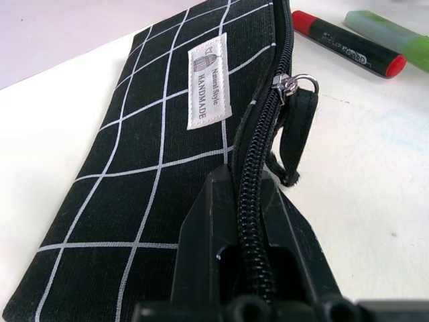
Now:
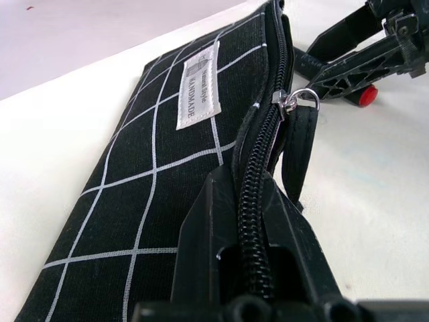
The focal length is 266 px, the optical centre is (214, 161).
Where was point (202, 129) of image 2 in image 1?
moved
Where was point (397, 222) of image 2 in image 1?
out of view
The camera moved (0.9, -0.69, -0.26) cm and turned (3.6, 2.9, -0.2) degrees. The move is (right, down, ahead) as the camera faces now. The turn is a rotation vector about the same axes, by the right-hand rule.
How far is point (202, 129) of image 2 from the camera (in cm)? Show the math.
Same point in image 1: it moved, so can't triangulate
Depth by eye ≈ 12.7 cm
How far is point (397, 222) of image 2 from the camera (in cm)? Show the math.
Same point in image 1: out of view, so can't triangulate
Depth by eye ≈ 14.9 cm
